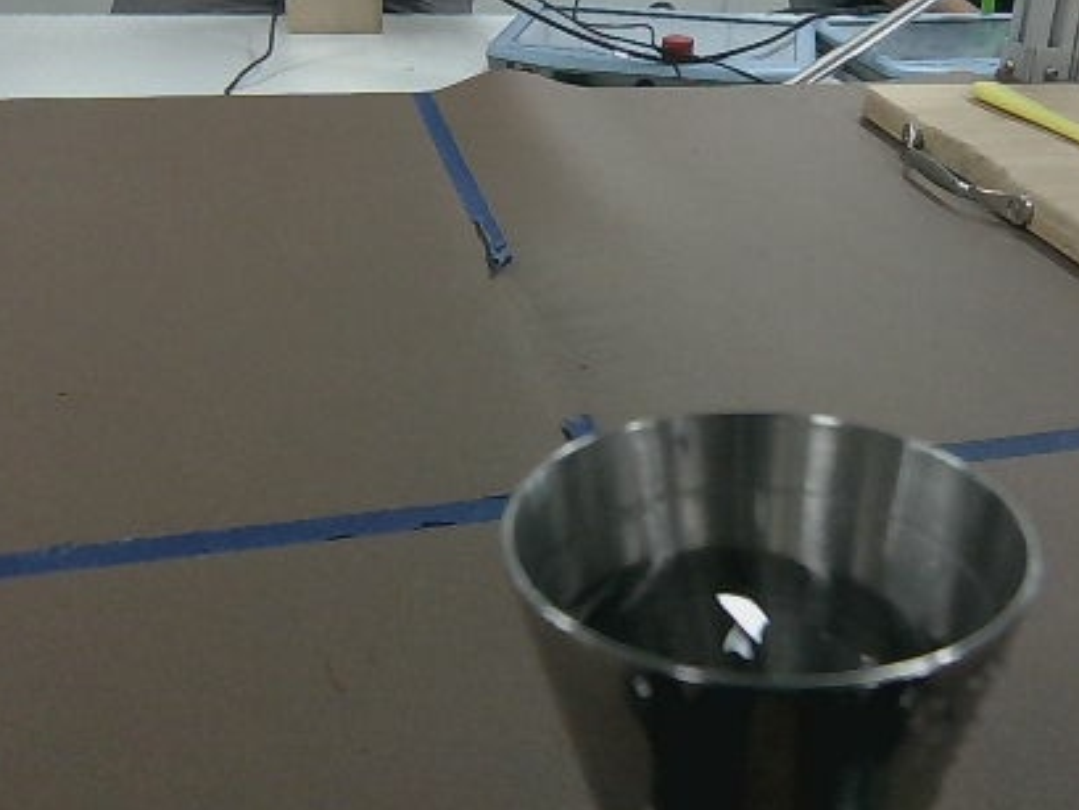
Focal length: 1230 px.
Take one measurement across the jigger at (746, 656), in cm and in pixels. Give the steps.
Physical span: about 5.4 cm
Edges: (542, 656), (995, 656)
Apparent span = 995 - 542 = 453 px
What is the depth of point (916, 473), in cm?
17.1
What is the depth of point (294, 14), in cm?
122.0
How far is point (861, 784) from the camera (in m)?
0.143
